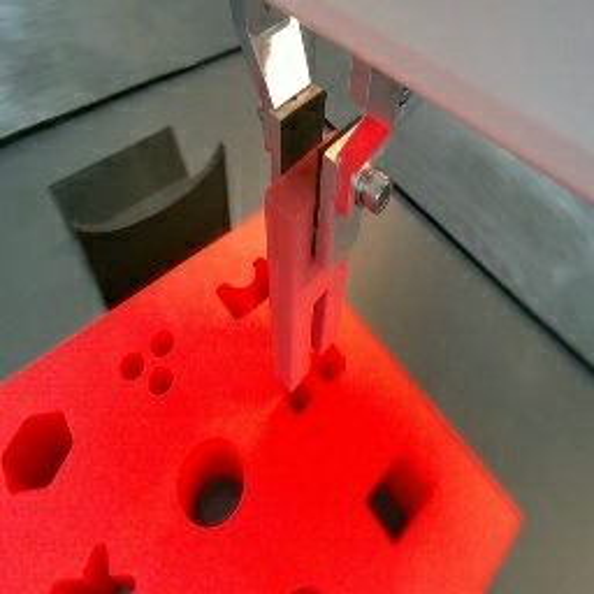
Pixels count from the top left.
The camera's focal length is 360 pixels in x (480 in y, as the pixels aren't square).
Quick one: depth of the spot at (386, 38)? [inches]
Roughly 2.7 in
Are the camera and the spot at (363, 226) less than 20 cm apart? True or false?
False
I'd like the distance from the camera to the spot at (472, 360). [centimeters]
Roughly 29.1 cm
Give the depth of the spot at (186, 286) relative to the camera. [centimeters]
Roughly 24.9 cm
